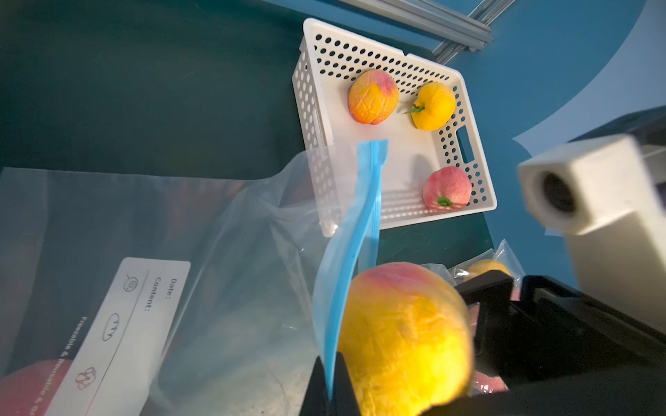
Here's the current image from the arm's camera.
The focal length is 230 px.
Does a 5 cm opening suffice to grasp the peach @ (x=373, y=94) across its width? Answer yes or no.

no

Based on this photo, what's the distance between the white perforated basket @ (x=341, y=54) and the peach @ (x=373, y=94)? [cm]

7.0

